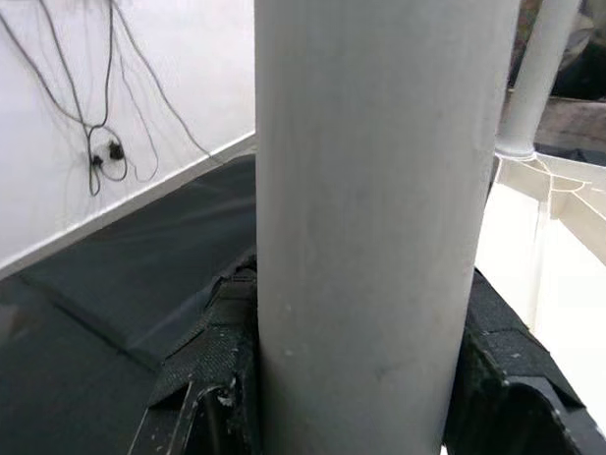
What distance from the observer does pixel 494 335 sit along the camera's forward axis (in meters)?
0.064

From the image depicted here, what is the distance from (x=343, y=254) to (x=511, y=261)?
328 mm

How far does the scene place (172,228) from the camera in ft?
1.363

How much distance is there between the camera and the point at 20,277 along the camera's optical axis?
0.353 metres

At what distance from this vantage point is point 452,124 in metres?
0.052

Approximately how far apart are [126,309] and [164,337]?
0.160 ft

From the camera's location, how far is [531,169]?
0.445 meters

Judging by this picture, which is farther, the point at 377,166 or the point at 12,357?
the point at 12,357

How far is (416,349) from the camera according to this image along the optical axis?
5.8 centimetres

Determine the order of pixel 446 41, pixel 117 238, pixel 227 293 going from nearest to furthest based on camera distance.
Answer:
pixel 446 41
pixel 227 293
pixel 117 238

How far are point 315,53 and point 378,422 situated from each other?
54mm

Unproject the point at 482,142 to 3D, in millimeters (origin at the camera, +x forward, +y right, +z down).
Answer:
(55, 25, -12)

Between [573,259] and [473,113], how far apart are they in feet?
1.191

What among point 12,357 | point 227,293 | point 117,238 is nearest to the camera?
point 227,293

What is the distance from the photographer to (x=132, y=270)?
36.2cm

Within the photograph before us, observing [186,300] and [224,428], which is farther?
[186,300]

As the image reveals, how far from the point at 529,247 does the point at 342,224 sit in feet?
1.174

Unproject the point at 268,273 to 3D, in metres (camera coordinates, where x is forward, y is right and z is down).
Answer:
(0.060, -0.005, 0.007)

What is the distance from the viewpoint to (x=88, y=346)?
293 mm

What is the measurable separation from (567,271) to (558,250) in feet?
0.103

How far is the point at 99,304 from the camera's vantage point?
1.075ft

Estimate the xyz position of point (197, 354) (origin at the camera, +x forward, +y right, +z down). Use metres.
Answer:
(0.064, -0.017, 0.020)

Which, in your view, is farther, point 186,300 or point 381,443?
point 186,300
